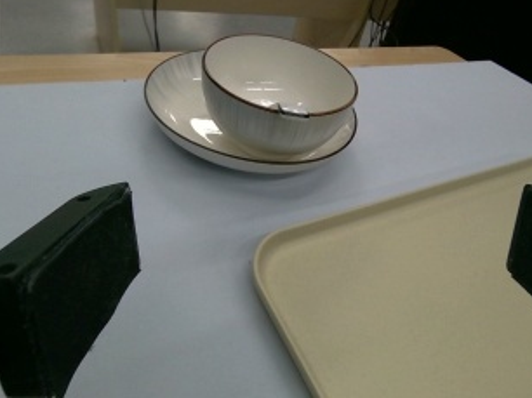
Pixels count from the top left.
Input: is the bowl over 20 cm wide
A: Yes
B: No
Output: B: No
Input: how far apart the bowl seen at column 279, row 89 and the plate seen at column 174, row 94
A: 18.3 cm
B: 9.2 cm
Output: B: 9.2 cm
Input: Which is nearer in depth, the plate seen at column 174, row 94 or the tray?
A: the tray
B: the plate
Output: A: the tray
Input: Work out how far the bowl is from the camera's viewpoint.
A: 31.9 cm
B: 52.8 cm
C: 87.4 cm
Output: A: 31.9 cm
